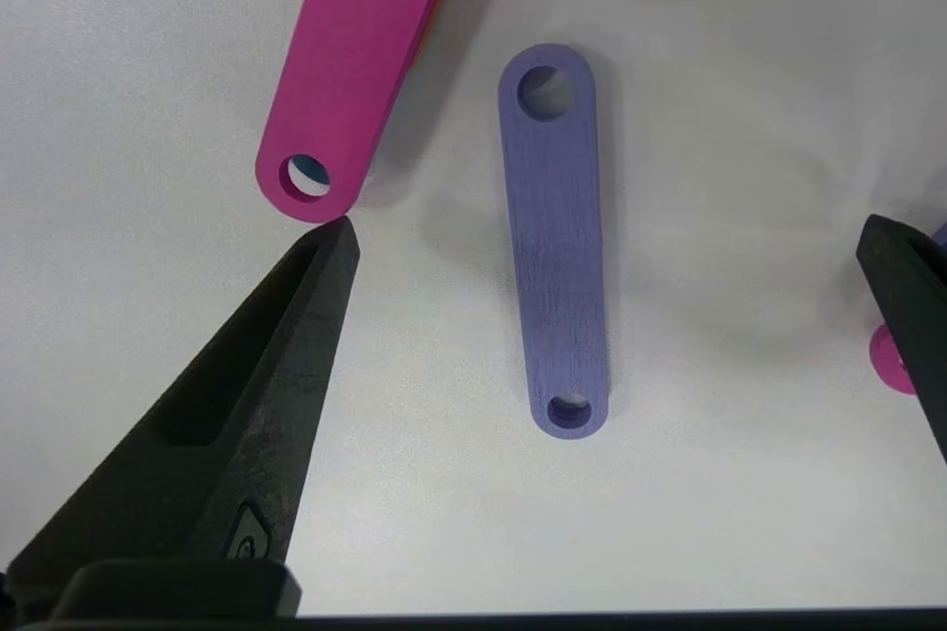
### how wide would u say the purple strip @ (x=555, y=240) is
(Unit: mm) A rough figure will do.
19 millimeters.

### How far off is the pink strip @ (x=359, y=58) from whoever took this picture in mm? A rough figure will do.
114 millimeters.

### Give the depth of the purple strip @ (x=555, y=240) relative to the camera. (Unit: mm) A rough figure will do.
134 millimeters.

